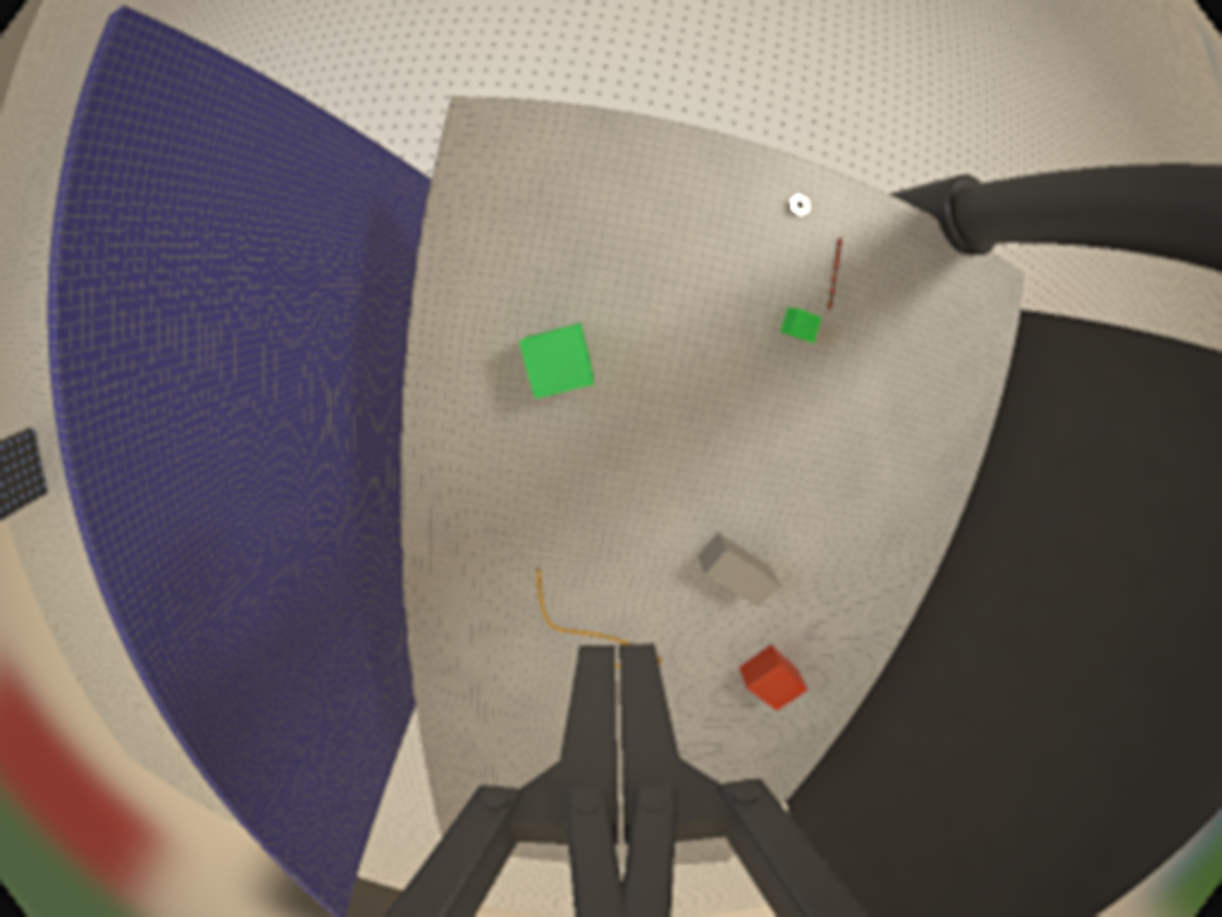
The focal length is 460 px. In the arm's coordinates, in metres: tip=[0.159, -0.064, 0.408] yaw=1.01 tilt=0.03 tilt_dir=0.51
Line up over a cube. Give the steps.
Cube: pixel (557, 361)
Where the gripper would land: (602, 392)
Gap right in the picture ≈ -0.034 m
Gap up in the picture ≈ 0.034 m
Picture right, in the arm's axes = (cos(yaw), sin(yaw)) = (cos(1.01), sin(1.01)) = (0.532, 0.847)
Picture up, in the arm's axes = (-sin(yaw), cos(yaw)) = (-0.847, 0.532)
Move = gap right × picture right + gap up × picture up = -0.034 × (0.532, 0.847) + 0.034 × (-0.847, 0.532) = (-0.047, -0.011) m
Target = tip + move = (0.159, -0.064) + (-0.047, -0.011) = (0.112, -0.075) m
Distance to move = √((-0.047)² + (-0.011)²) = 0.048 m
Already lined up (within 0.02 m)? 0.048 ≥ 0.02, so no
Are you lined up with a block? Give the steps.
Block: pixel (800, 325)
Where the gripper would land: (602, 392)
Gap right in the picture ≈ 0.171 m
Gap up in the picture ≈ 0.062 m
Picture right, in the arm's axes = (cos(yaw), sin(yaw)) = (cos(1.01), sin(1.01)) = (0.532, 0.847)
Picture up, in the arm's axes = (-sin(yaw), cos(yaw)) = (-0.847, 0.532)
Move = gap right × picture right + gap up × picture up = 0.171 × (0.532, 0.847) + 0.062 × (-0.847, 0.532) = (0.038, 0.178) m
Target = tip + move = (0.159, -0.064) + (0.038, 0.178) = (0.197, 0.114) m
Distance to move = √(0.038² + 0.178²) = 0.182 m
Lined up (within 0.02 m)? 0.182 ≥ 0.02, so no
